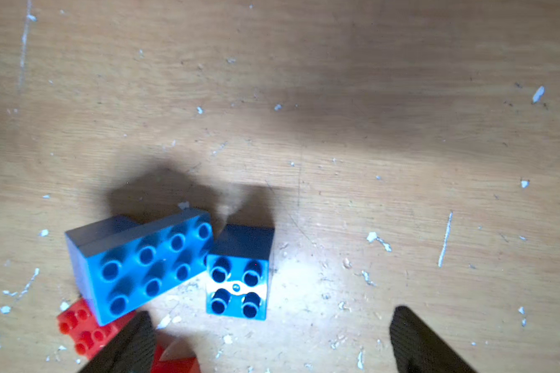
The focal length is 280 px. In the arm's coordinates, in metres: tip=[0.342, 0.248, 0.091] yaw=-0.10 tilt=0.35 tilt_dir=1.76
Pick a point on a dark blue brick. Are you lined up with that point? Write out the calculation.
Dark blue brick: at (237, 287)
Spot straight below the gripper: (280, 234)
Gap right in the image: about -0.020 m
Gap up in the image: about -0.012 m
Image right, in the arm's axes = (cos(yaw), sin(yaw)) = (cos(-0.10), sin(-0.10)) = (0.995, -0.100)
Image up, in the arm's axes = (-sin(yaw), cos(yaw)) = (0.100, 0.995)
Move = gap right * image right + gap up * image up = -0.020 * (0.995, -0.100) + (-0.012) * (0.100, 0.995) = (-0.021, -0.010) m
Target = tip + move = (0.342, 0.248) + (-0.021, -0.010) = (0.321, 0.238) m
Distance to move = sqrt((-0.021)^2 + (-0.010)^2) = 0.023 m
Lined up (within 0.02 m)? 0.023 >= 0.02, so no
